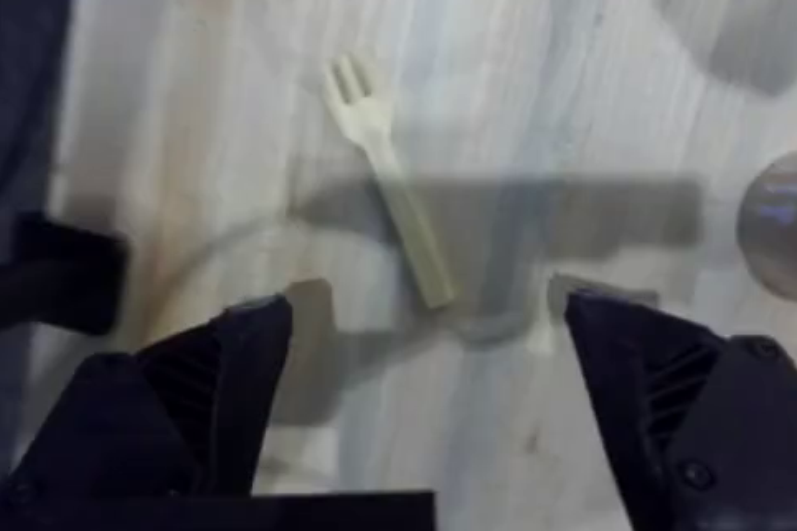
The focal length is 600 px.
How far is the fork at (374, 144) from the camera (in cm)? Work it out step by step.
Physical size ≈ 11.4 cm
Edge pixels: (336, 57), (445, 305)
Size in the image = sqrt((445 - 336)^2 + (305 - 57)^2) = 271 px
Depth = focal length * physical size / size in the image = 600 * 11.4 / 271 = 25.2 cm
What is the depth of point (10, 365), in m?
1.198
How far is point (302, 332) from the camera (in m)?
0.271
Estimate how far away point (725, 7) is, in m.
0.235
